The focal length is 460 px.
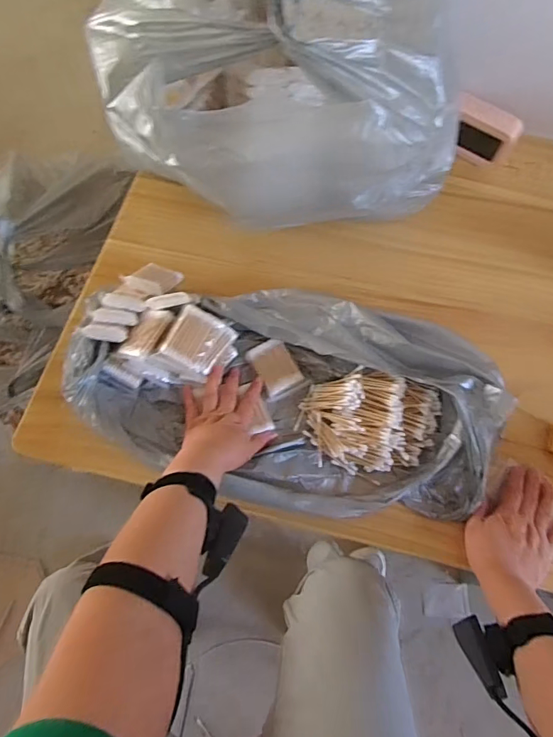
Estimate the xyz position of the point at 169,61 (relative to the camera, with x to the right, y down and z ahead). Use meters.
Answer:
(-0.122, -0.350, 0.524)

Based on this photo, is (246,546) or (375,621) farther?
(246,546)

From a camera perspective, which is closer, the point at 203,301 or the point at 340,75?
the point at 340,75

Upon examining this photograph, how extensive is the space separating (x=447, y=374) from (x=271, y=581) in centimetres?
73.4

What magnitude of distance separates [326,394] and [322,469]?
102 millimetres

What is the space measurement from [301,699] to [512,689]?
21.8 centimetres

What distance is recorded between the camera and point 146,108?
0.544m

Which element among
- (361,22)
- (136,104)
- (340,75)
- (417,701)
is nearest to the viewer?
(340,75)

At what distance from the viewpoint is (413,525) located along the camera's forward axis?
596 millimetres

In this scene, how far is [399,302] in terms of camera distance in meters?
0.763

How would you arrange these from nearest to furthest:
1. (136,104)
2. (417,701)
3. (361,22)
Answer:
(136,104), (361,22), (417,701)

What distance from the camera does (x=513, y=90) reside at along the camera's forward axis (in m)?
0.919

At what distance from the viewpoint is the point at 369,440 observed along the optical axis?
59.9 centimetres

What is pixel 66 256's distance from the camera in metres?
1.007

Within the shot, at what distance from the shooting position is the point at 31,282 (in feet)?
3.232

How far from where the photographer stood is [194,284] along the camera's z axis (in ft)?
2.482

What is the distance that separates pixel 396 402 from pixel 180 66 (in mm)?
479

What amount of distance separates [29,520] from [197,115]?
98.7 centimetres

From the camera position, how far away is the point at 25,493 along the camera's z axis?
1079 mm

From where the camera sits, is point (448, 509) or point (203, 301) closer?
point (448, 509)

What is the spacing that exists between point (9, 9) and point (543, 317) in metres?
2.468

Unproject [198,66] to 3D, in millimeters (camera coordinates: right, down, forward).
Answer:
(-91, -354, 539)

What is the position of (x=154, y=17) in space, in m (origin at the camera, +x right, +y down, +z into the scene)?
(-0.145, -0.417, 0.546)
